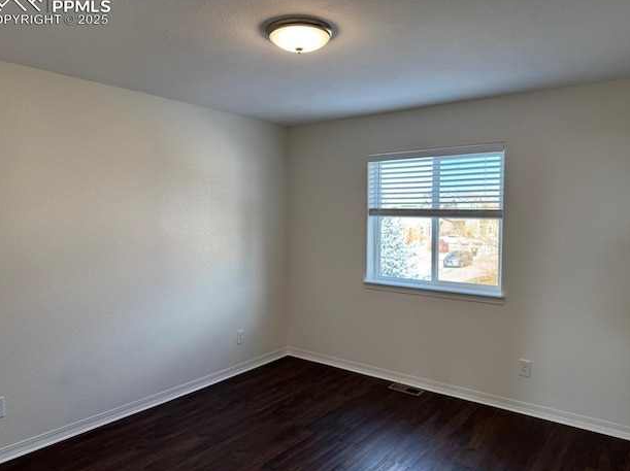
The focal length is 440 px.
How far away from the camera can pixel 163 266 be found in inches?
139

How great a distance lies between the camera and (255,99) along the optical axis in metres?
3.52

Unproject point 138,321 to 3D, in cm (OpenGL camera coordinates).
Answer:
(-137, -66, -337)

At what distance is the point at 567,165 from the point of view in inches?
125

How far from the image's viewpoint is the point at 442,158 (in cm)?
376

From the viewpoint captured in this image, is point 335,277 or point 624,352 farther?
point 335,277

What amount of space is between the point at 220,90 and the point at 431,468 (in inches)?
116

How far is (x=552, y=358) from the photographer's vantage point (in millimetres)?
3265

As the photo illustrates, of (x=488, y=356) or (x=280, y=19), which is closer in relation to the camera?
(x=280, y=19)

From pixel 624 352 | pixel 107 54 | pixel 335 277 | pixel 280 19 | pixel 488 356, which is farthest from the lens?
pixel 335 277

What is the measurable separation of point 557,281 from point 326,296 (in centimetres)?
214

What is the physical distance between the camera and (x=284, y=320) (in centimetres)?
479

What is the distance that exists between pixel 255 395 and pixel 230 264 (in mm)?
1201

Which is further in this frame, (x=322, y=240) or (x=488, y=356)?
(x=322, y=240)

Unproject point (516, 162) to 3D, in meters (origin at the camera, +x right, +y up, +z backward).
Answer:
(1.55, 0.56, -3.38)

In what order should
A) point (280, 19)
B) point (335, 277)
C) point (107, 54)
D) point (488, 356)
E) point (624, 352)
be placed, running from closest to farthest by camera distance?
point (280, 19)
point (107, 54)
point (624, 352)
point (488, 356)
point (335, 277)

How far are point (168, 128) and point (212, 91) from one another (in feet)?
1.73

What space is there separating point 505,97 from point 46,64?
3.22m

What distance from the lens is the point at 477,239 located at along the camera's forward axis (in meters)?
3.64

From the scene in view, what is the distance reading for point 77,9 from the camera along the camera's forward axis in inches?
77.8

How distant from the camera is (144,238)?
340cm

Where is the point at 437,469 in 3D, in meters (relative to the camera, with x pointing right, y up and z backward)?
(0.74, -1.42, -2.65)

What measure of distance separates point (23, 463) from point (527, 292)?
142 inches
